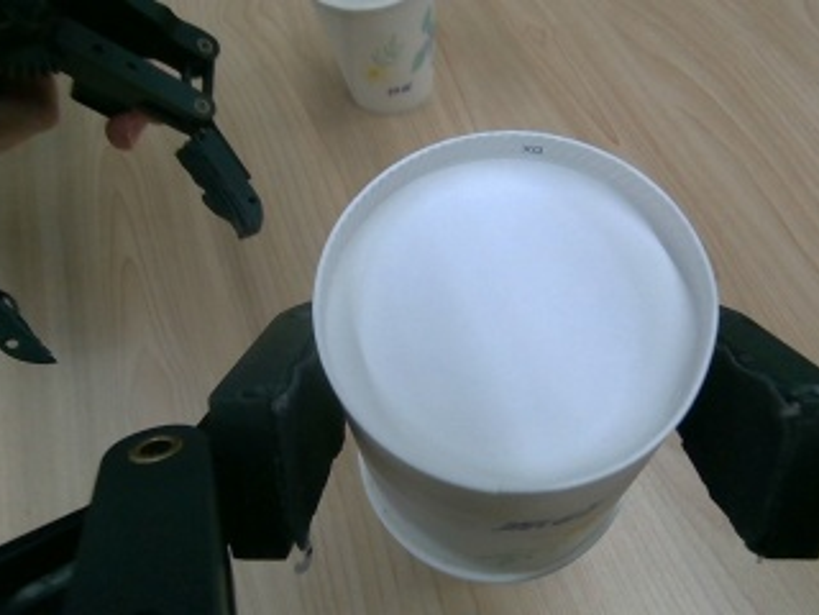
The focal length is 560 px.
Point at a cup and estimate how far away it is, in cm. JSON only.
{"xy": [380, 32], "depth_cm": 28.1}
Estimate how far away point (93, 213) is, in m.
0.32
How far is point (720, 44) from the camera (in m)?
0.35
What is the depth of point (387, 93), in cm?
32.5
